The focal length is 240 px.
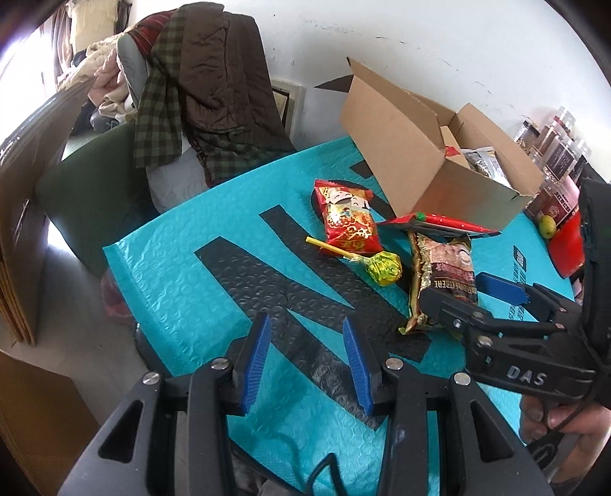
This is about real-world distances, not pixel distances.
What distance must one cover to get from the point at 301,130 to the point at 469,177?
807 millimetres

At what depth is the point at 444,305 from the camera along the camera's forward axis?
0.116m

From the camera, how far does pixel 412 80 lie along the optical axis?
0.464 metres

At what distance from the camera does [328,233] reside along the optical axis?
178 millimetres

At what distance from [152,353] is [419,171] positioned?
0.837 ft

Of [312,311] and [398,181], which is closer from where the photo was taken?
[312,311]

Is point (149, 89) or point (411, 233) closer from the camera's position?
point (411, 233)

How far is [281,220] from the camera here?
0.187 meters

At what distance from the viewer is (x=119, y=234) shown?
2.166ft

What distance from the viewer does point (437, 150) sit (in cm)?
15.4

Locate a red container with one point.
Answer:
(565, 244)

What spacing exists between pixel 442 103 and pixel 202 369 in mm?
731

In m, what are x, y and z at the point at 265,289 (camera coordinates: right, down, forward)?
(-0.026, 0.020, 0.152)

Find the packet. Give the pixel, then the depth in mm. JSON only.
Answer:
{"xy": [443, 279], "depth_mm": 149}

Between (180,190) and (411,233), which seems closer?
(411,233)

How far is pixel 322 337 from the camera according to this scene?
14.5 centimetres

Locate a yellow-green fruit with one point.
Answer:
[548,225]

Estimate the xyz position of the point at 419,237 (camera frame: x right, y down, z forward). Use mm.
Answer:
(93, -17, 175)

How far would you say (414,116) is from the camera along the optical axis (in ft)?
0.533

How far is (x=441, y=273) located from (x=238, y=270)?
14.4cm
